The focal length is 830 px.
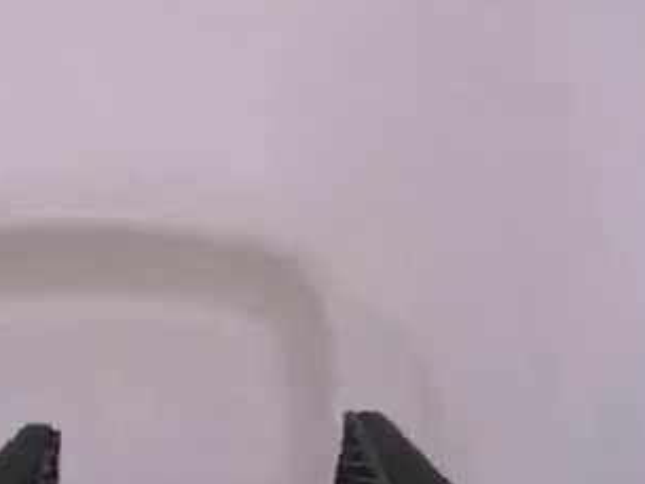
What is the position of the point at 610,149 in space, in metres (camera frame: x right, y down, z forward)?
(0.136, -0.046, 0.418)

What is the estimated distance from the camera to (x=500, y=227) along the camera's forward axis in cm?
38.5

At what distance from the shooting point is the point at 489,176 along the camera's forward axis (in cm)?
40.1

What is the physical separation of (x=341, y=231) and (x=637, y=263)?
4.99 inches

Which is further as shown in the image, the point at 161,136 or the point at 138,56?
the point at 138,56

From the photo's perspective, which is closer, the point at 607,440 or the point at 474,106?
the point at 607,440

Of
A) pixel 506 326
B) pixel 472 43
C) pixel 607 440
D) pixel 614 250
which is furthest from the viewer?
pixel 472 43

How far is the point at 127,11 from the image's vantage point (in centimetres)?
44.6

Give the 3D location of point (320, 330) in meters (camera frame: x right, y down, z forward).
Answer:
(-0.002, 0.032, 0.317)

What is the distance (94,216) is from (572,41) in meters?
0.282

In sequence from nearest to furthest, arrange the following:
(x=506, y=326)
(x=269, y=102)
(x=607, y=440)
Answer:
1. (x=607, y=440)
2. (x=506, y=326)
3. (x=269, y=102)

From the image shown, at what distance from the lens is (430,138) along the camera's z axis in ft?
1.349

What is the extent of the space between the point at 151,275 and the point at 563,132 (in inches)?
8.48

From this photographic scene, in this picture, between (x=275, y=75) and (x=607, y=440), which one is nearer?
(x=607, y=440)

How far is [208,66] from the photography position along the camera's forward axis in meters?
0.427

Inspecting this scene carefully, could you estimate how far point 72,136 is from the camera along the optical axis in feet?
1.283

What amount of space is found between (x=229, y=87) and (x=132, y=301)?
0.438 ft

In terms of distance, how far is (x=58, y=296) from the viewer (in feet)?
1.108

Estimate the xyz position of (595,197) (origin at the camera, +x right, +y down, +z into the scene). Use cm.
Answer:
(12.3, -2.1, 40.0)

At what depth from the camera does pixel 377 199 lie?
1.269 ft

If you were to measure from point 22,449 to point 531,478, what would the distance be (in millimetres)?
268

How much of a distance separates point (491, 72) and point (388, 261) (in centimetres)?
13.5

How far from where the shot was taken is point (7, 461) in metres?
0.079
